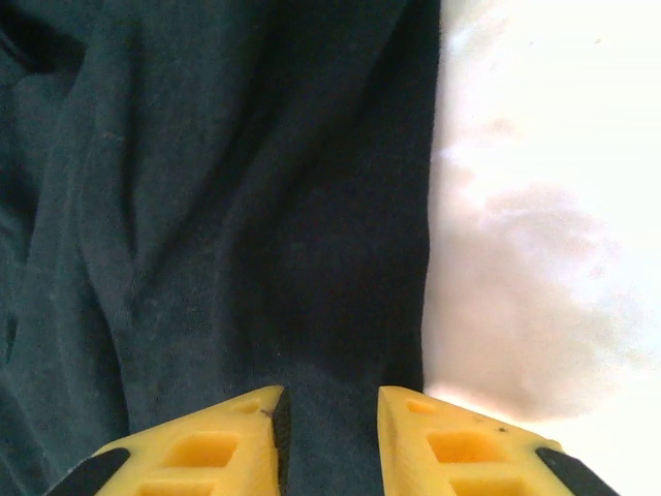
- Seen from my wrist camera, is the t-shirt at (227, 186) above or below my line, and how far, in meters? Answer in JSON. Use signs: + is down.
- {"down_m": -0.045}
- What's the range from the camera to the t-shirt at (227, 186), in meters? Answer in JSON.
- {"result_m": 0.094}
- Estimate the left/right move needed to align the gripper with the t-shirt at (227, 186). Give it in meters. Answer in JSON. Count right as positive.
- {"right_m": -0.024}
